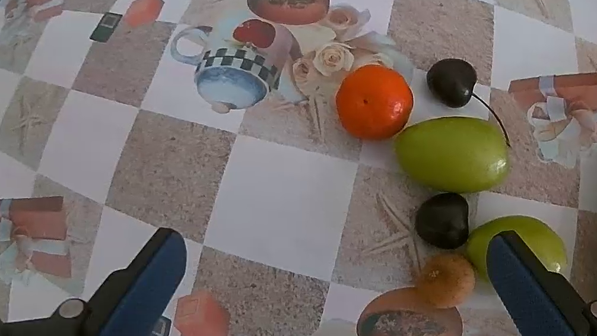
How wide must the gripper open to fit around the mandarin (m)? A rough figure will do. 0.04
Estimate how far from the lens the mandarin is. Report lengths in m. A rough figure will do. 0.17
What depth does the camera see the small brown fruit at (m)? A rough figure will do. 0.14
